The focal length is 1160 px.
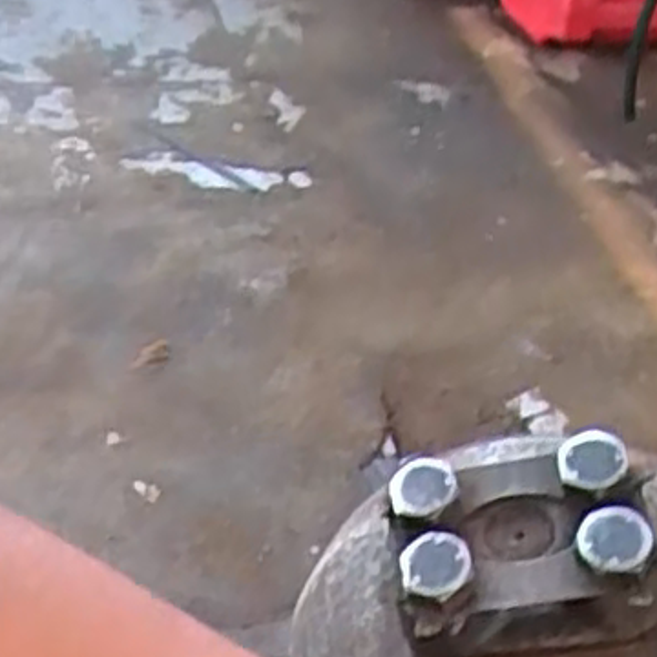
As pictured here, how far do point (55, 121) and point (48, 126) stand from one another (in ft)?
0.033

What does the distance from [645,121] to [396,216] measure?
29.9 cm

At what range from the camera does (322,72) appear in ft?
4.014

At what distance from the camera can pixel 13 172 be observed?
1.067 meters

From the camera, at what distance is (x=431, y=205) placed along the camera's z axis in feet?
3.575

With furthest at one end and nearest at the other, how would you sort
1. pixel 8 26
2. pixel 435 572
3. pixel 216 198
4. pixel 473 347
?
pixel 8 26 > pixel 216 198 > pixel 473 347 > pixel 435 572

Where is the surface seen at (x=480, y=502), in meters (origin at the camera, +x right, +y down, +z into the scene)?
(0.040, 0.047, 0.308)

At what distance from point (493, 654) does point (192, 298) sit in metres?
0.681

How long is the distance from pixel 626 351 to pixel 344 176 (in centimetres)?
31.7

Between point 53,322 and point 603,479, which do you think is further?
point 53,322

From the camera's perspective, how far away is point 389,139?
1.141 metres

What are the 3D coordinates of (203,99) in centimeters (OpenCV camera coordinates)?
(-12.5, -22.7, 117.4)

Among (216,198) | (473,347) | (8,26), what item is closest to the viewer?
(473,347)

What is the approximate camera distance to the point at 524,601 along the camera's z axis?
28.6 cm

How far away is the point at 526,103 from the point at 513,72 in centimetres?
5.0

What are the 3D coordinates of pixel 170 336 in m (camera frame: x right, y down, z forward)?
(-0.127, 0.007, 0.931)

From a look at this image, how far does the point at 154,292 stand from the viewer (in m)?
0.953

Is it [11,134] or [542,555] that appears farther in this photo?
[11,134]

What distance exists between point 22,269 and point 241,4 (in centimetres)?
47.3

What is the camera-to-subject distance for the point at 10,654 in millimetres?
194

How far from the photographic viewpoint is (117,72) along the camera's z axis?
3.848ft

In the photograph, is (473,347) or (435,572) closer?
(435,572)

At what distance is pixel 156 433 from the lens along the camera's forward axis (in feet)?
2.771
